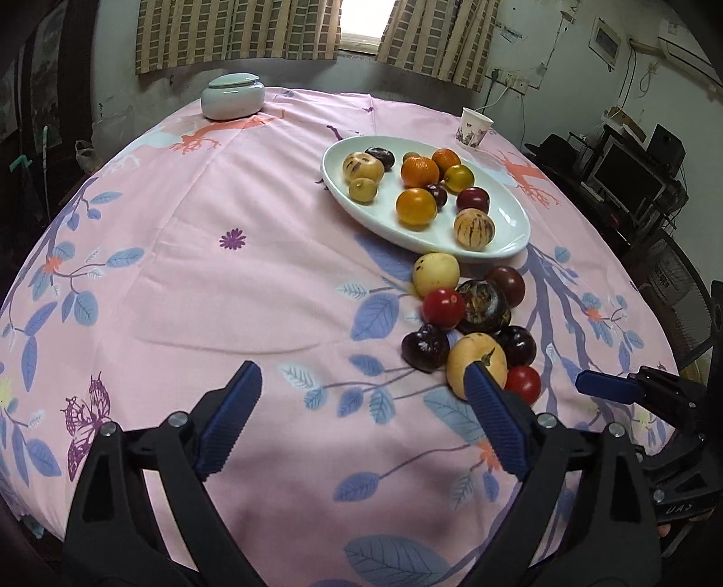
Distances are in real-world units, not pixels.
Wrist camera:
Q1. Please estimate how far point (532, 278) lies from point (445, 434). Roughly is fine.
A1. Around 21 cm.

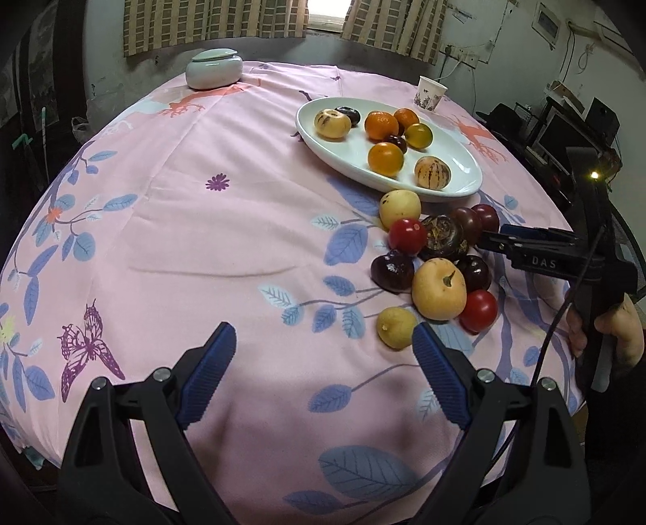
Q2. Please estimate how far point (416, 208) lies from point (407, 376). Roughly is fine.
A2. Around 13 cm.

